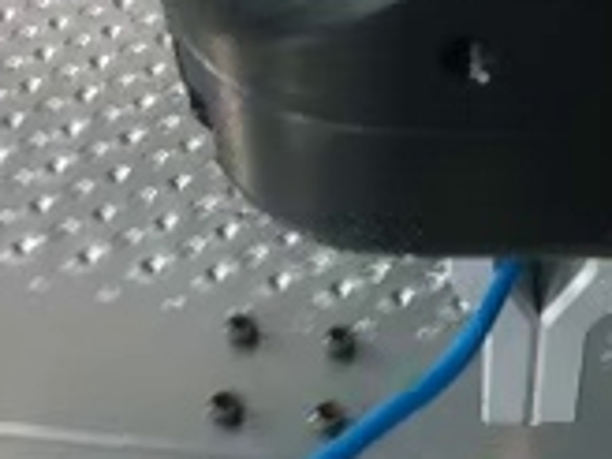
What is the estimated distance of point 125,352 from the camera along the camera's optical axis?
343 millimetres

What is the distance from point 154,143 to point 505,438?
168 mm

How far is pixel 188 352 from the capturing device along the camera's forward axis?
344 mm

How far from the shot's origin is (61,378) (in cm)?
33.5

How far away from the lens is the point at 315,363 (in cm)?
34.4

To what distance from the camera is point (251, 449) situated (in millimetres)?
319

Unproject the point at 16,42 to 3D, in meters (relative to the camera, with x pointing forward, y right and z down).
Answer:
(0.452, -0.107, -0.069)

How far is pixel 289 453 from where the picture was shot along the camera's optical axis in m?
0.319

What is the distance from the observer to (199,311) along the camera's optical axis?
35.7 centimetres

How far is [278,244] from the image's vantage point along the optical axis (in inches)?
15.01

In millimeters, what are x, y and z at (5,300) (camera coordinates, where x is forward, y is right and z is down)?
(355, -90, 22)

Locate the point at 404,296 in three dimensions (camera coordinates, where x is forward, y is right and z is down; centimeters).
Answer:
(36.9, 3.2, 2.2)

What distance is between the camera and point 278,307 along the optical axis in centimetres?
36.0
